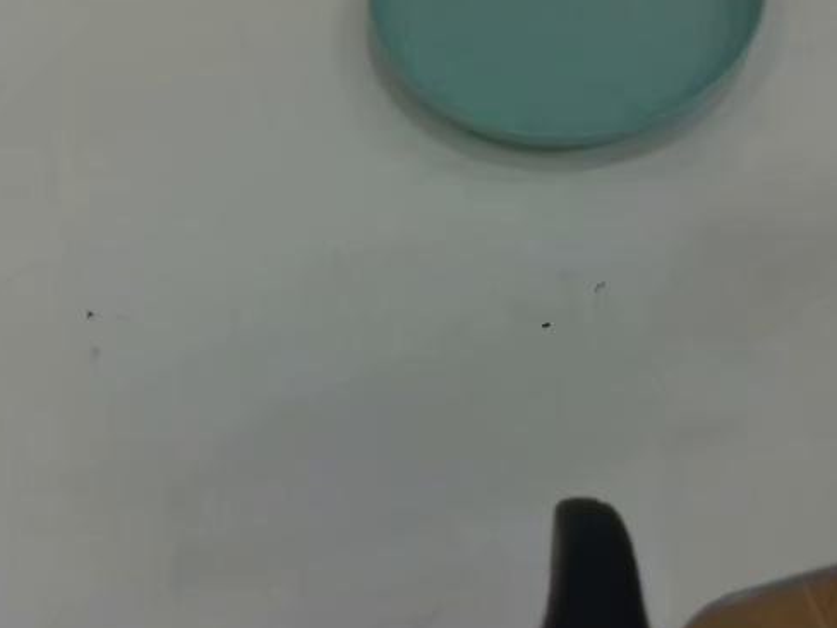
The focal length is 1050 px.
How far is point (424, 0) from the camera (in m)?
0.55
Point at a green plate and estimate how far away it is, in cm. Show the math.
Location: (561, 30)
Edges: (373, 29), (755, 29)
Size in the image = 755 − 373 = 382 px
True size ≈ 18.8 cm
Depth = focal length × true size ÷ size in the image = 1050 × 18.8 ÷ 382 = 51.7 cm
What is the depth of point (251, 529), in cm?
43.6
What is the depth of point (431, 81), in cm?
52.6
